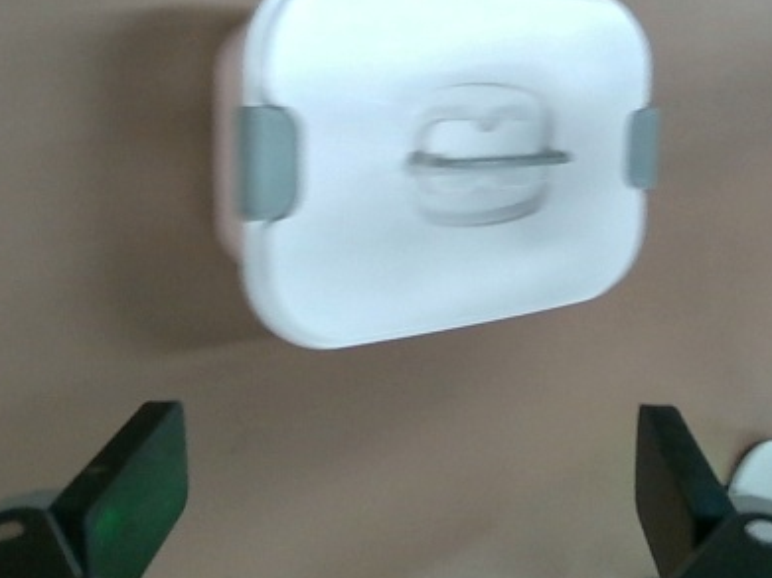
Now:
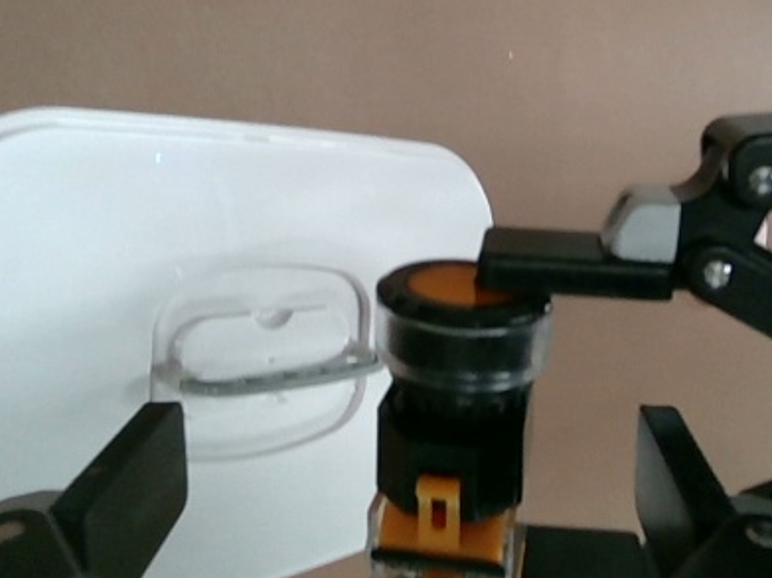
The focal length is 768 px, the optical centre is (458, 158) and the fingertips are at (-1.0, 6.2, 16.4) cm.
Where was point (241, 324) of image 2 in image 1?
[466, 127]
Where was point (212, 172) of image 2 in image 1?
[443, 10]
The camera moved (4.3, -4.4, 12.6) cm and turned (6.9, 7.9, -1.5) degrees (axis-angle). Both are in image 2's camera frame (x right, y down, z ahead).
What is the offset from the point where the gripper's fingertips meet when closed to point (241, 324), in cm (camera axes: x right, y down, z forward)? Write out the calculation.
In image 1: (466, 127)
Lens distortion: small
With the camera's turn undone = (466, 127) rotated by (-6.9, -7.9, 1.5) degrees = (359, 219)
Shift in x = 359 - 241 = 118 px
Pixels from centre = 359 - 458 = -99 px
Depth = (focal length · move right - pixels from centre · move ahead) / shift = (768 · 4.3 - (-99) · 12.6) / 118 = (3302.4 - (-1247.4)) / 118 = 4549.8 / 118 = 38.6 cm
Right of the camera = (x - centre x) · depth / focal length = (241 - 458) · 38.6 / 768 = -10.9 cm
Down from the camera = (y - centre y) · depth / focal length = (324 - 158) · 38.6 / 768 = 8.3 cm
Offset = (right, down, depth) - fingertips = (-10.9, 8.3, 38.6) - (-1.0, 6.2, 16.4) = (-9.9, 2.1, 22.2) cm
Between the fingers? no
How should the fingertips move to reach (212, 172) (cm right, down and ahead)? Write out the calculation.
In image 1: (443, 10)
Lens distortion: small
With the camera's turn undone = (443, 10) rotated by (-6.9, -7.9, 1.5) degrees = (340, 101)
Shift in x = 340 - 212 = 128 px
Pixels from centre = 340 - 458 = -118 px
Depth = (focal length · move right - pixels from centre · move ahead) / shift = (768 · 4.3 - (-118) · 12.6) / 128 = (3302.4 - (-1486.8)) / 128 = 4789.2 / 128 = 37.4 cm
Right of the camera = (x - centre x) · depth / focal length = (212 - 458) · 37.4 / 768 = -12.0 cm
Down from the camera = (y - centre y) · depth / focal length = (172 - 158) · 37.4 / 768 = 0.7 cm
Offset = (right, down, depth) - fingertips = (-12.0, 0.7, 37.4) - (-1.0, 6.2, 16.4) = (-11.0, -5.5, 21.0) cm
Between the fingers? no
